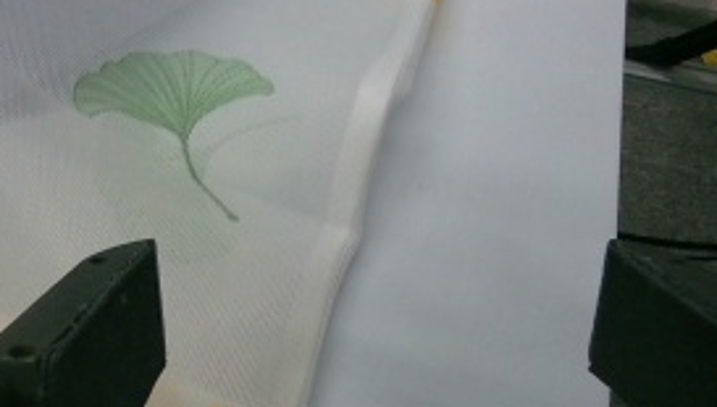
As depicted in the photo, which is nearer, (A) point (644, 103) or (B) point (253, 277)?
(B) point (253, 277)

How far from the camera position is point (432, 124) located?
0.193 m

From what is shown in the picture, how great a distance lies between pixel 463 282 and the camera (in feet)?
0.515

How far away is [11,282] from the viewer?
0.477ft

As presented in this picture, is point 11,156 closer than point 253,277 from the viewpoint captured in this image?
No

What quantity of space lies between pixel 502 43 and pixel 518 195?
0.073 m

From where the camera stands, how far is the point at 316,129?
187 millimetres

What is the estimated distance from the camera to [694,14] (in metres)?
1.281

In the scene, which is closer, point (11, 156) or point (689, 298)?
point (689, 298)

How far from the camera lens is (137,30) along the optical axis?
0.697 ft

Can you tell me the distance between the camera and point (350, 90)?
0.199m

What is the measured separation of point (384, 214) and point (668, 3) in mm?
1384

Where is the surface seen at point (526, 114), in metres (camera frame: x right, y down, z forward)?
(0.057, -0.030, 0.200)

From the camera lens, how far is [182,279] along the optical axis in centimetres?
14.9

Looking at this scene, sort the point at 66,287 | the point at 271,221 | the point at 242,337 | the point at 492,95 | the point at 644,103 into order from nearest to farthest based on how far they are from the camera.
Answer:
the point at 66,287 < the point at 242,337 < the point at 271,221 < the point at 492,95 < the point at 644,103

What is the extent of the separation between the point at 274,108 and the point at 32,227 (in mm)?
82

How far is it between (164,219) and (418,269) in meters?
0.074

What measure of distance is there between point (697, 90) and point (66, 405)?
4.270ft

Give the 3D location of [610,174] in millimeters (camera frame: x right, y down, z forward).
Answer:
(80, -9, 186)

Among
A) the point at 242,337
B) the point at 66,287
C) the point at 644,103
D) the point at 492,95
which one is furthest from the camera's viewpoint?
the point at 644,103

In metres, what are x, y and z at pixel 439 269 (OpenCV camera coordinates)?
(0.022, 0.018, 0.159)

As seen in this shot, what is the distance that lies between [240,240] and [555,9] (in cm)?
16.3

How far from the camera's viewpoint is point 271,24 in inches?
8.62
